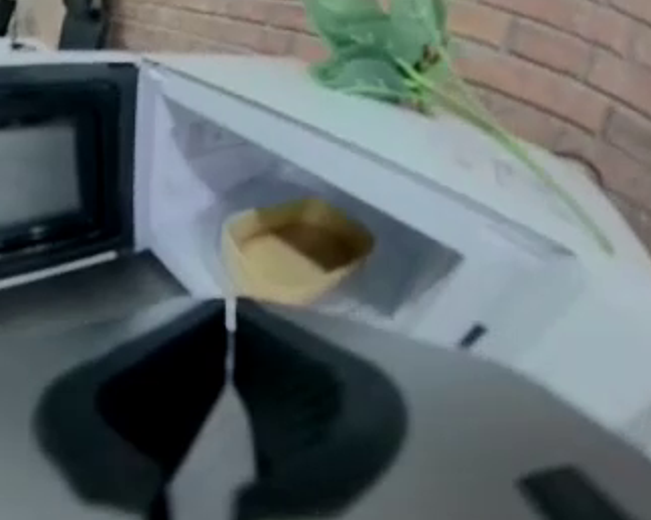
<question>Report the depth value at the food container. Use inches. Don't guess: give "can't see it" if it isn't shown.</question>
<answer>15.2 in.</answer>
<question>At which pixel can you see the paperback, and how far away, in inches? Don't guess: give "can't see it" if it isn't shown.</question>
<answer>can't see it</answer>
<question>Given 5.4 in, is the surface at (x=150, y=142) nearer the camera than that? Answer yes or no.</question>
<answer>No.</answer>
